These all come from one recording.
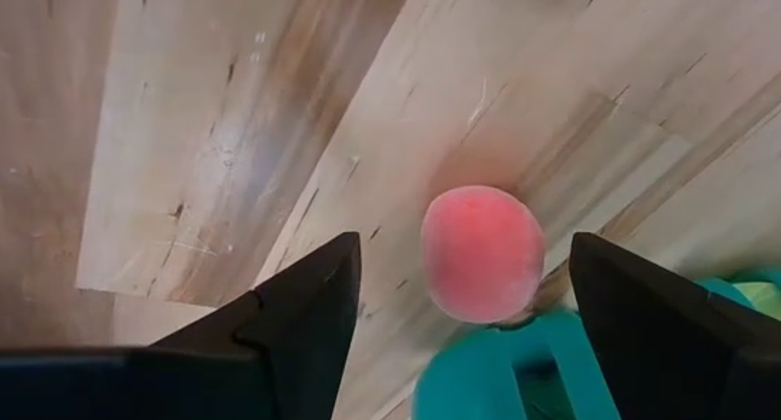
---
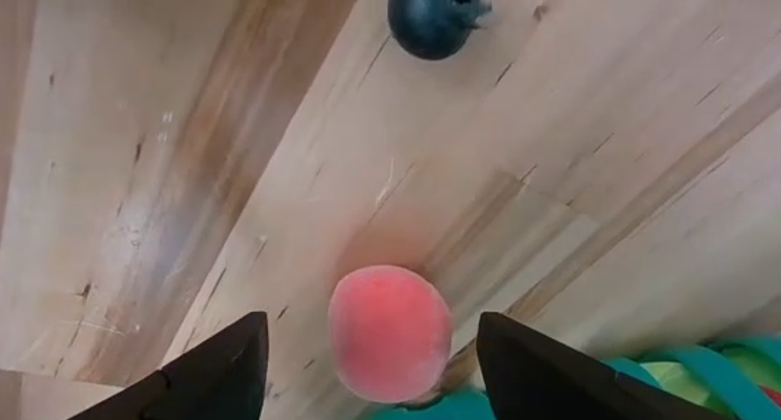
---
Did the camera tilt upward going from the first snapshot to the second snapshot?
Yes.
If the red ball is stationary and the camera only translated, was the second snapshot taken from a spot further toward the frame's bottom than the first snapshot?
No.
